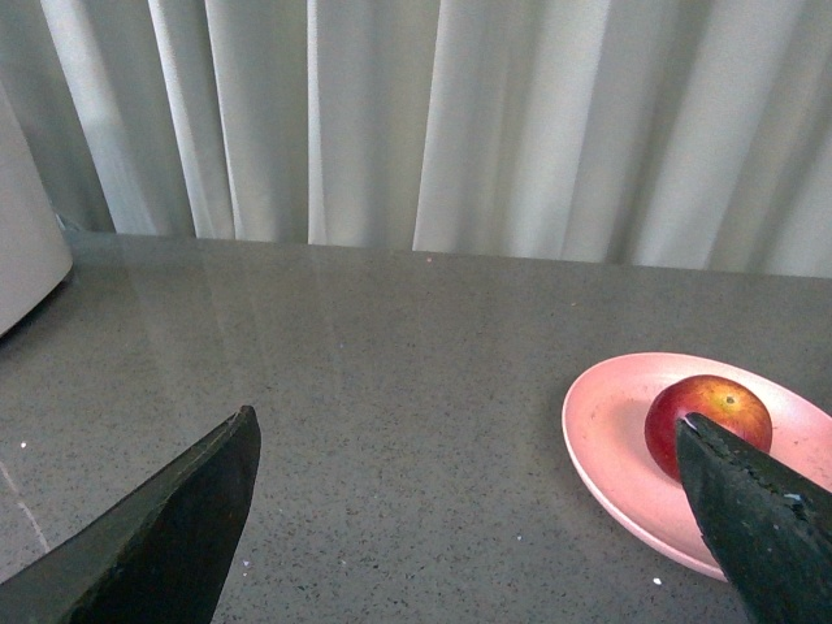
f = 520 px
**Question:** For the apple at pixel 720,399 to come early in a sideways sweep across the picture, which side should the sweep start on, right or left?
**Answer:** Right

**Question:** To move the plate at pixel 607,402 farther from the middle of the picture, which way would it have to go, right or left?
**Answer:** Right

